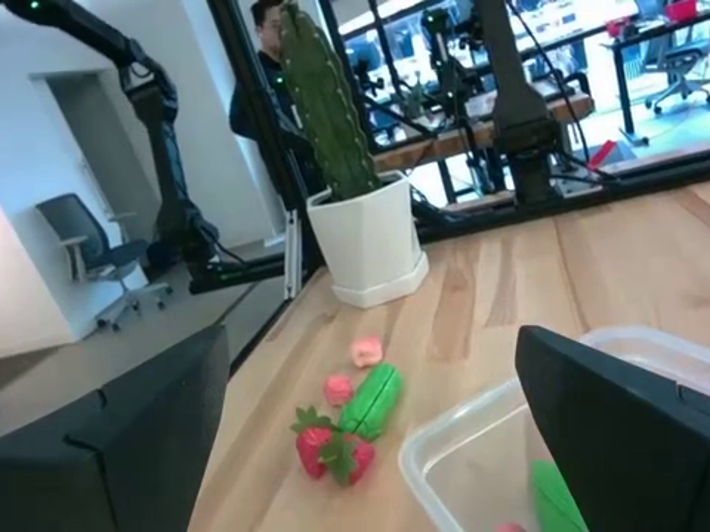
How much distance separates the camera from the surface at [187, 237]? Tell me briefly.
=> The camera is 82.7cm from the surface at [187, 237].
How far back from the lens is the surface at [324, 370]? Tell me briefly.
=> Approximately 50.2cm.
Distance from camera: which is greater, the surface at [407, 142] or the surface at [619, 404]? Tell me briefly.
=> That's the surface at [407, 142].
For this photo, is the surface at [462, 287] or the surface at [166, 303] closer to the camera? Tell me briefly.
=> Should be the surface at [462, 287].
